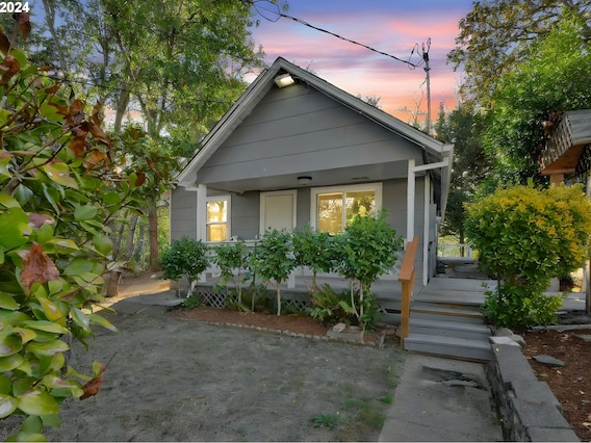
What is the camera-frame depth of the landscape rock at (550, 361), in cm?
330.2
